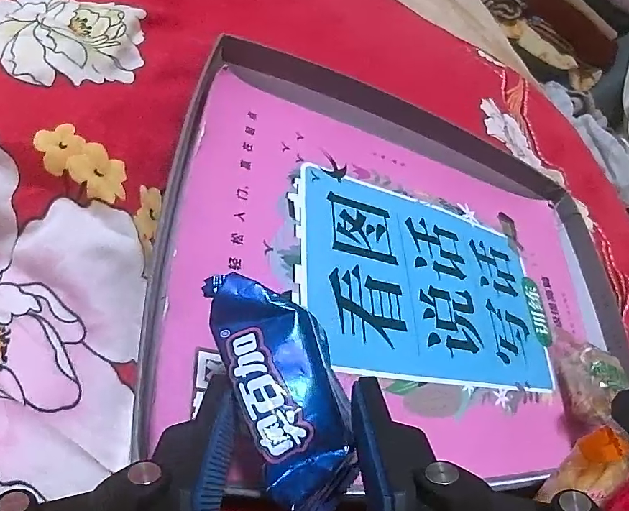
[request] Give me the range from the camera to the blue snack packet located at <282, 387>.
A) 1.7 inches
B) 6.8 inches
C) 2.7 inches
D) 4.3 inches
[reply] D
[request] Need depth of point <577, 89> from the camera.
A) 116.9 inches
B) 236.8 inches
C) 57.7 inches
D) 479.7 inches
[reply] C
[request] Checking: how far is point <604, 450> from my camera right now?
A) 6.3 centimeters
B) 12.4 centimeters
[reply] B
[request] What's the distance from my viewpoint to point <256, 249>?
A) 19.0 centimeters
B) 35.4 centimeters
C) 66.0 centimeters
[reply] A
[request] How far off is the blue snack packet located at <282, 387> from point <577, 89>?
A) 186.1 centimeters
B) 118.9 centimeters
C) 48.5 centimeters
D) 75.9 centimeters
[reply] A
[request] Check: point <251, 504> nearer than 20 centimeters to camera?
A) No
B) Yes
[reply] B
